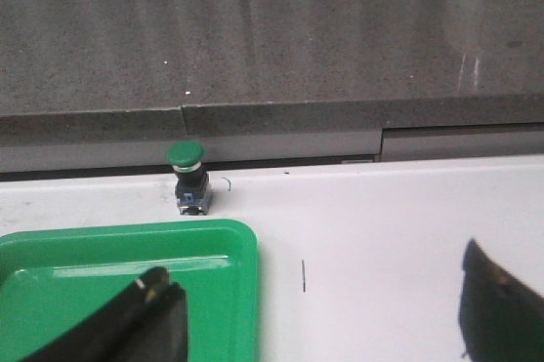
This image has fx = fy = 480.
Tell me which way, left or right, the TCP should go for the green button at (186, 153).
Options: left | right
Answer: left
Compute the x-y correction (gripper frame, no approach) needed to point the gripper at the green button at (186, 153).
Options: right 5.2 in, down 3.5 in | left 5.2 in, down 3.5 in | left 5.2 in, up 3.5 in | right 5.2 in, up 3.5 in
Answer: left 5.2 in, down 3.5 in
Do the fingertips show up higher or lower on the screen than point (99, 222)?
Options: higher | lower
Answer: lower
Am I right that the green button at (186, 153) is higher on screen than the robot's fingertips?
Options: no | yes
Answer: yes
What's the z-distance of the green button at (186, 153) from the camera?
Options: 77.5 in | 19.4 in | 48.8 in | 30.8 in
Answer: 19.4 in
